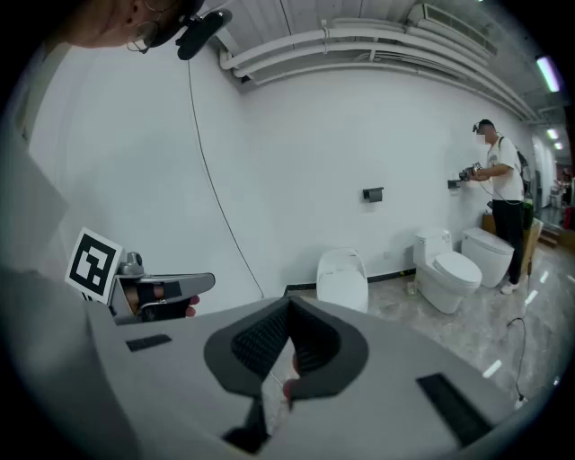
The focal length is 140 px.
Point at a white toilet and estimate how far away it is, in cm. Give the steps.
Pixel: (343, 277)
Edges: (316, 280), (367, 280)
Apparent size = 367 - 316 = 51 px
Physical size ~ 40.9 cm
Distance from the camera = focal length * physical size / apparent size = 140 * 40.9 / 51 = 112.3 cm
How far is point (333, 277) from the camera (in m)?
1.078
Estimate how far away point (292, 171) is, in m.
1.311
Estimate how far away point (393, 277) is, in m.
1.396
